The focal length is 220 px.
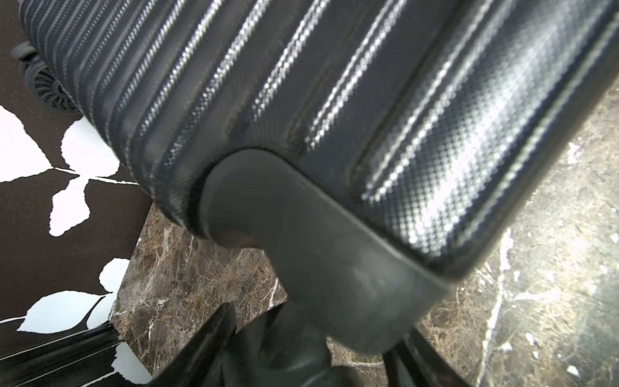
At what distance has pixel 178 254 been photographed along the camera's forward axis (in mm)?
380

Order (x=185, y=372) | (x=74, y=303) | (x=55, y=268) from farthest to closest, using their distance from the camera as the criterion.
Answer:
(x=74, y=303)
(x=55, y=268)
(x=185, y=372)

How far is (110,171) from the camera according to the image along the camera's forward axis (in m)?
0.366

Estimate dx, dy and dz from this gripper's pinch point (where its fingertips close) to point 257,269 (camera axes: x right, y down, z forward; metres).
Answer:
(-0.068, 0.058, 0.216)

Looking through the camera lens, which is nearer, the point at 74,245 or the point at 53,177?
the point at 53,177

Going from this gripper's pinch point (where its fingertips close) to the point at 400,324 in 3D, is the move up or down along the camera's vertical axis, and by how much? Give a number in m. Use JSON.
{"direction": "up", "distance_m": 0.024}

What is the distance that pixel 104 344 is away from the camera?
42.1 centimetres

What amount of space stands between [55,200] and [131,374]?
0.320 m

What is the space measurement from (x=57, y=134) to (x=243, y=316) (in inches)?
13.97

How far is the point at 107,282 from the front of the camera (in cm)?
41.4

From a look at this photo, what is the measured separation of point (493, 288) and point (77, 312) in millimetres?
629

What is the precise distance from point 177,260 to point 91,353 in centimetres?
25.0

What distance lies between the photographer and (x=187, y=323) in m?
0.349

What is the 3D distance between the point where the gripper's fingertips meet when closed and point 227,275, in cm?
27.4

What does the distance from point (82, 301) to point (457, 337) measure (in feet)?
1.909

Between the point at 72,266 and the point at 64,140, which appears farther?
the point at 72,266

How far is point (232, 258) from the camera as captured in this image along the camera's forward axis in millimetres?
332

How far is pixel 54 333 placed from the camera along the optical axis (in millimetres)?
370

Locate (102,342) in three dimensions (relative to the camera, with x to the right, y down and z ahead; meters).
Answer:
(-0.395, 0.280, 0.420)

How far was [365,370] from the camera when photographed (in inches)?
9.40

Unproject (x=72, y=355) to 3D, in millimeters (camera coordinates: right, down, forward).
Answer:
(-416, 281, 387)

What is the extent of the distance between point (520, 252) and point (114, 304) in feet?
2.118

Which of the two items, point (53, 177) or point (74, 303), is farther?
point (74, 303)

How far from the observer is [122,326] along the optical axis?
41.1 centimetres

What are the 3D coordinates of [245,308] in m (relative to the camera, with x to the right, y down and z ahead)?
(-0.085, 0.160, 0.310)

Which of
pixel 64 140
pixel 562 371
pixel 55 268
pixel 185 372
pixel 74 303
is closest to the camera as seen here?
pixel 185 372

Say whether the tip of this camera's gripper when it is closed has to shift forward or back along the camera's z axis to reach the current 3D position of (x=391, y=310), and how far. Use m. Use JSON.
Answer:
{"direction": "back", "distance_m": 0.050}
